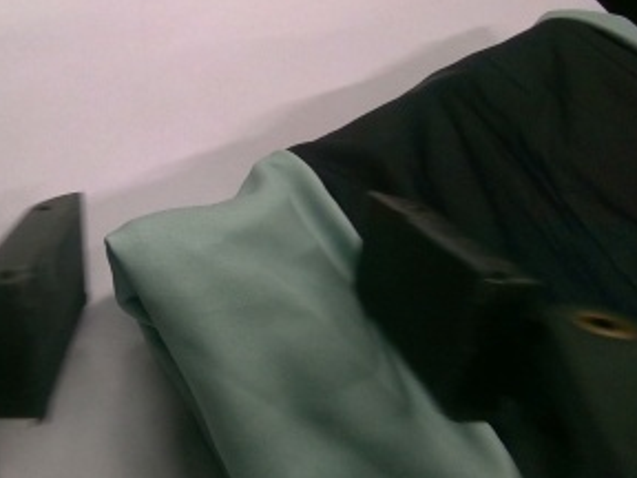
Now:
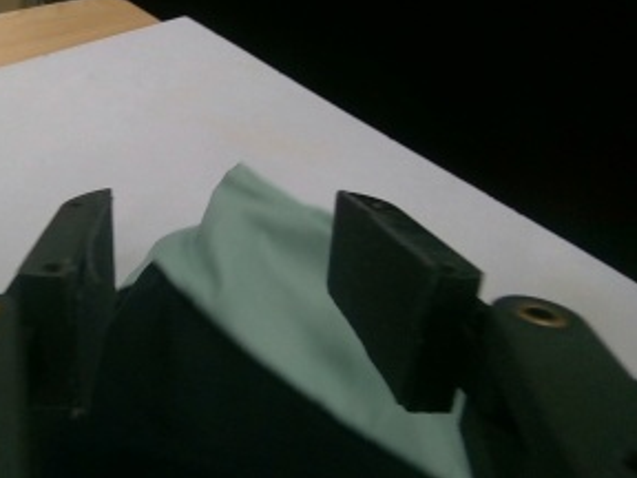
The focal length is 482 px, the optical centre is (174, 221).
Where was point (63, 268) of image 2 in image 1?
on the gripper
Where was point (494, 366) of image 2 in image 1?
on the gripper
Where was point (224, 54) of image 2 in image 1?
out of view
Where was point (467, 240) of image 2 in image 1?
out of view
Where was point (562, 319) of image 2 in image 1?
on the gripper
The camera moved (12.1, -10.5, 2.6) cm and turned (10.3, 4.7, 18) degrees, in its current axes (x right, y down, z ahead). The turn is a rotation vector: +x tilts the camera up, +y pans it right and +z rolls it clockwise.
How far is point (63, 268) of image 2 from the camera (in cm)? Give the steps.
In image 1: it moves with the camera, so can't triangulate
Depth ≈ 7.3 cm
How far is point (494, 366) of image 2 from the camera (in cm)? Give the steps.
In image 1: it moves with the camera, so can't triangulate
Depth ≈ 6.6 cm
